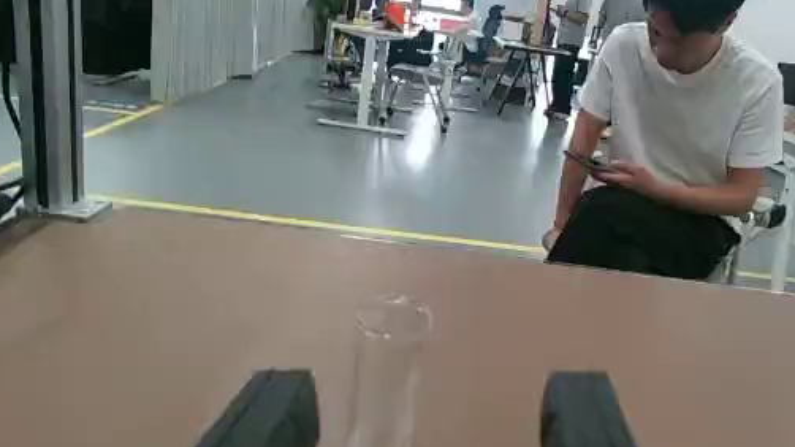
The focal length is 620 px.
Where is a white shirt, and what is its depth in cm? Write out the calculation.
Position in the image: (694, 126)
Edges: (582, 92), (782, 121)
Apparent span = √((782 - 582)² + (121 - 92)²) = 202 px
Physical span ≈ 46.4 cm
Distance from the camera = focal length × physical span / apparent span = 620 × 46.4 / 202 = 142.4 cm
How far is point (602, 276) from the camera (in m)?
0.651
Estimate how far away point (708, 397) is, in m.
0.462
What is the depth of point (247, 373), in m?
0.403
